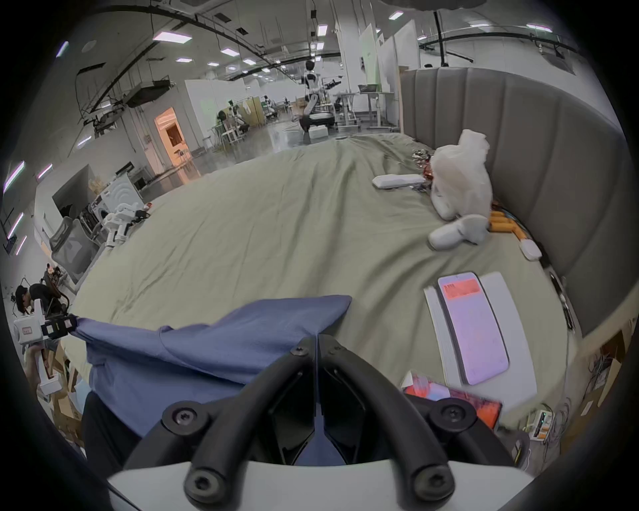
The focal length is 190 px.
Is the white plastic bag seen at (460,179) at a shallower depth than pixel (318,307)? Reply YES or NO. NO.
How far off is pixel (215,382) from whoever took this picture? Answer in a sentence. Judging by eye, pixel (215,382) is 0.182 metres from the camera.
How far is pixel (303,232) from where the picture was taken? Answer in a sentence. The distance between the lens and pixel (303,232) is 0.379 metres.
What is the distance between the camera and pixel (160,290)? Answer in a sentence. From where the picture was taken, pixel (160,290) is about 0.335 metres away.
